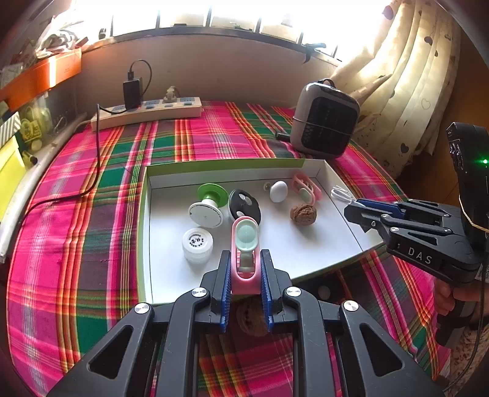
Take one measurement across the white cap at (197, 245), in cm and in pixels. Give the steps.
Physical size ≈ 2.6 cm
Endpoints: (182, 247), (213, 244)
Apparent size = √((213 − 182)² + (247 − 244)²) = 31 px
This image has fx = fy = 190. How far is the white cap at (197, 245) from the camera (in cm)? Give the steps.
Depth = focal length × physical size ÷ apparent size = 190 × 2.6 ÷ 31 = 15.9 cm
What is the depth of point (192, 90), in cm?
43.4
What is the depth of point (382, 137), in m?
0.574
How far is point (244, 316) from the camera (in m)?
0.117
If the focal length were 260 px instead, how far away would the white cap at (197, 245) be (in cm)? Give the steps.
Depth = focal length × physical size ÷ apparent size = 260 × 2.6 ÷ 31 = 21.8 cm
